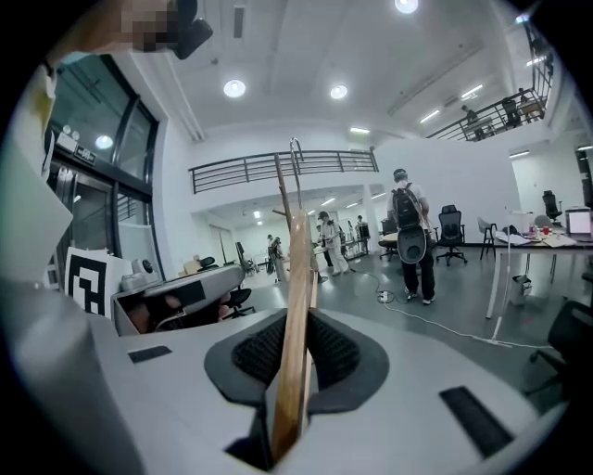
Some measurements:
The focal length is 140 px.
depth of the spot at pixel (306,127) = 4.67 meters
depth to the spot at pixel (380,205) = 6.03 meters
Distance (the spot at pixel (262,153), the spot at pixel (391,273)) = 5.10 meters
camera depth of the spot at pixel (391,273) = 2.85 meters
